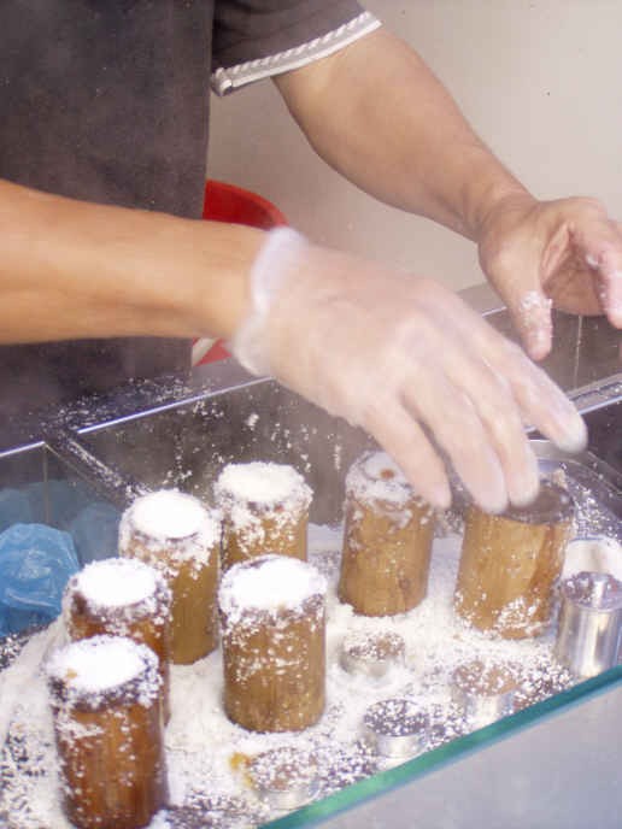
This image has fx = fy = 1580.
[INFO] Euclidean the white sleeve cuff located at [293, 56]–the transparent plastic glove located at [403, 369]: 15.7 inches
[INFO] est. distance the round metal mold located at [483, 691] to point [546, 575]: 2.9 inches
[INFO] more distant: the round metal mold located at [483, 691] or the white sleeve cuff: the white sleeve cuff
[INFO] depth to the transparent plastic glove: 29.9 inches
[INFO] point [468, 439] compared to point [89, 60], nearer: point [468, 439]
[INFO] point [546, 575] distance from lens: 32.1 inches
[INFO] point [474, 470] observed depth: 30.1 inches
